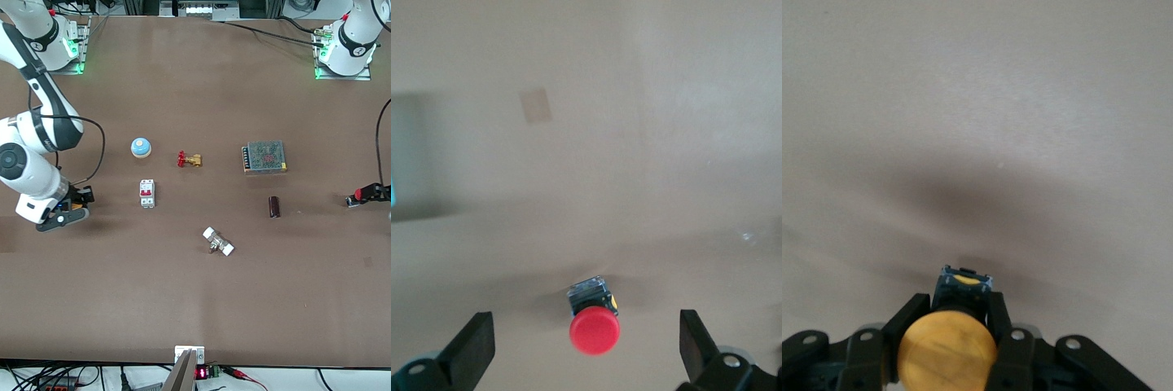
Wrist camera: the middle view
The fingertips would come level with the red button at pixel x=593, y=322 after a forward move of 3.0in.
